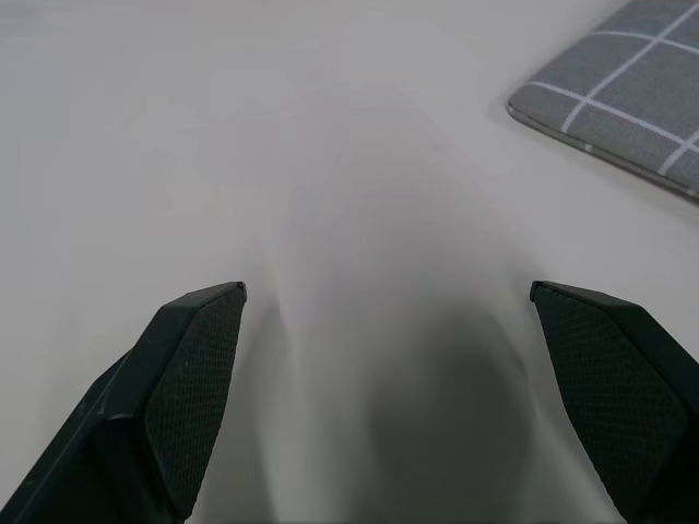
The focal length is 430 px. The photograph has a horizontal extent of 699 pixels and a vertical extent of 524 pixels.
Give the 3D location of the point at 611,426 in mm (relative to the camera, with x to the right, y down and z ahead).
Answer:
(43, 27, 71)

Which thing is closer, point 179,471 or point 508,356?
point 179,471

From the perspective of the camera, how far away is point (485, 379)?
4.09 inches

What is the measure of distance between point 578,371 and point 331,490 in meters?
0.058

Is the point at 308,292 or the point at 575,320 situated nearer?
the point at 575,320

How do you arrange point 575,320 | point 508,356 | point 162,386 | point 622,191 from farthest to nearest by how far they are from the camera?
point 622,191
point 508,356
point 575,320
point 162,386

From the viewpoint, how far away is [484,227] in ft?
0.430

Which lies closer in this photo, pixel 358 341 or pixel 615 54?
pixel 358 341

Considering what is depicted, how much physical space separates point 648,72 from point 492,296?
0.358ft

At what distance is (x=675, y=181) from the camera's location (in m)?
0.130

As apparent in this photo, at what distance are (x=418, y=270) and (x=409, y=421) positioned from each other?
4.2 centimetres

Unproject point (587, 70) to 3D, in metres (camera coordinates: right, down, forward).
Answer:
(0.089, -0.073, 0.159)

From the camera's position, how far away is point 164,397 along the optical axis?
2.43 inches

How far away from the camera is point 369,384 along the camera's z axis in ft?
0.355

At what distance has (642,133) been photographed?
0.135 meters

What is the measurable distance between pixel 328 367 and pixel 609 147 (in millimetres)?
114

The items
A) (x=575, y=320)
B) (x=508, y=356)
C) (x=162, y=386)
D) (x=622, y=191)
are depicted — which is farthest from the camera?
(x=622, y=191)

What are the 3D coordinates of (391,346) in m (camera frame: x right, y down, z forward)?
(0.011, 0.021, 0.113)

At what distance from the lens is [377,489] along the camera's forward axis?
9.5cm

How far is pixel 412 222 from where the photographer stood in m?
0.134

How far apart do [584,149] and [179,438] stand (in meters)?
0.148

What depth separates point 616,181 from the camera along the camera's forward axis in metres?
0.140
